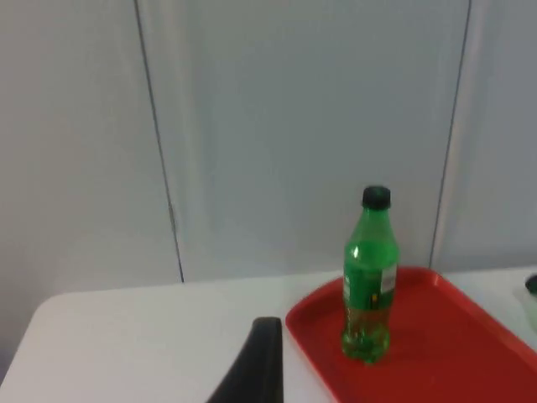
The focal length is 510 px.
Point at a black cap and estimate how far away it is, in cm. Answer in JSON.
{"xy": [375, 199], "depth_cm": 53.1}
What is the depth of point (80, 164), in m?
0.67
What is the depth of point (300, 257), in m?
0.78
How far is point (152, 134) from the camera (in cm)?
65.2
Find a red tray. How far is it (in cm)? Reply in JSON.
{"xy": [450, 353], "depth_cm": 65.3}
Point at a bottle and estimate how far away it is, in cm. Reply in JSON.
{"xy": [372, 251], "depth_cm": 55.5}
